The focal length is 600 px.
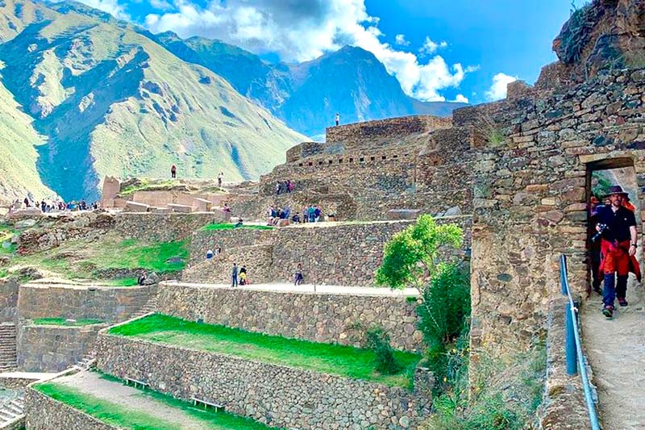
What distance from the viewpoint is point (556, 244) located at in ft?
23.4

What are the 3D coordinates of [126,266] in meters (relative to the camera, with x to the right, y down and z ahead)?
(-9.33, 2.45, 28.67)

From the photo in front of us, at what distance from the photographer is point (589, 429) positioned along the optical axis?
11.5ft

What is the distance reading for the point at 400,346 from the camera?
14977 mm

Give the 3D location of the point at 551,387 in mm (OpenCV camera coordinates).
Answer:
(1586, 1193, 4172)

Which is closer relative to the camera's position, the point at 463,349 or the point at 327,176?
the point at 463,349

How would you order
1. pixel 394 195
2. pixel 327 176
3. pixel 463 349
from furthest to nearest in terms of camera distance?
1. pixel 327 176
2. pixel 394 195
3. pixel 463 349

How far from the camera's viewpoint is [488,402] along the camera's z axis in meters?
5.78

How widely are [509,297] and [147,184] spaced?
37932mm

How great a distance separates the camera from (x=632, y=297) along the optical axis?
285 inches

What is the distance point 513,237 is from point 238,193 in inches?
1285

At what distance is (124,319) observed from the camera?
2505 cm

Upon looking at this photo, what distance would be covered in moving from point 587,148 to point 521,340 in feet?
7.87

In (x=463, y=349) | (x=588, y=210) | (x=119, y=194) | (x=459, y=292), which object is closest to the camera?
(x=588, y=210)

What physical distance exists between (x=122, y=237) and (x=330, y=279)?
15821 millimetres

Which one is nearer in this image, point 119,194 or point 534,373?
point 534,373

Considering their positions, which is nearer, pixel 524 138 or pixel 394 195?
pixel 524 138

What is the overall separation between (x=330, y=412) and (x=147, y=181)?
108 feet

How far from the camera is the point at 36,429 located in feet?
63.5

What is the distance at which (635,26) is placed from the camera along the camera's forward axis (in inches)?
715

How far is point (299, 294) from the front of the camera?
17.8 meters

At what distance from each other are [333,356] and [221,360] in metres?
3.43

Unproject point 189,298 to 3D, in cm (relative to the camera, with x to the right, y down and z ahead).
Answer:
(-497, 312, 2248)
